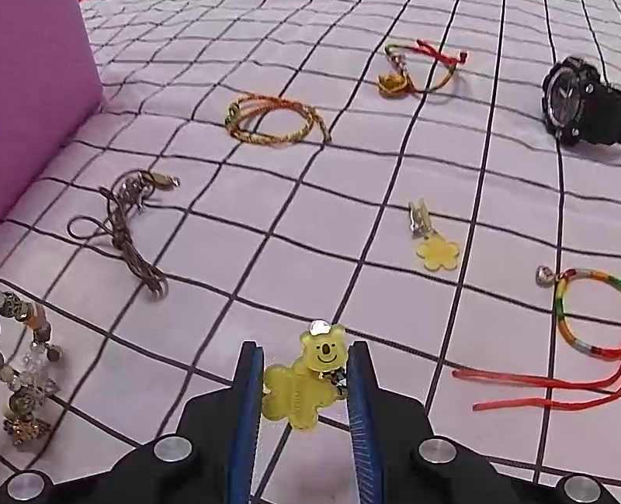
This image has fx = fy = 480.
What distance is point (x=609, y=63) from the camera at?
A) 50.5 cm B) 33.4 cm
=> B) 33.4 cm
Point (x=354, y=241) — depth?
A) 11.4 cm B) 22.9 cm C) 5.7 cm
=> B) 22.9 cm
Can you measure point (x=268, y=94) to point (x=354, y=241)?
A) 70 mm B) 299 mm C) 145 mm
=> C) 145 mm
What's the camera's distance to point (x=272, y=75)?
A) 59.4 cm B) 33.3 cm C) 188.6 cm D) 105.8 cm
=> B) 33.3 cm
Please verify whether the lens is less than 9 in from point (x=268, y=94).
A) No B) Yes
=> A) No
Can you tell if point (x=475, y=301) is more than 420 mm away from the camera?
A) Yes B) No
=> B) No
